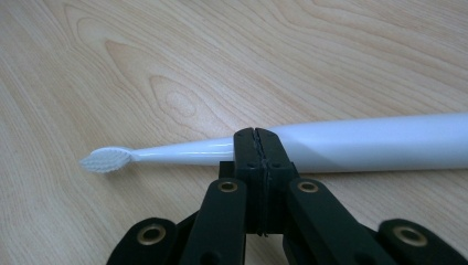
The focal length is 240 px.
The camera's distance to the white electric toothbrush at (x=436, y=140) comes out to 10 centimeters.
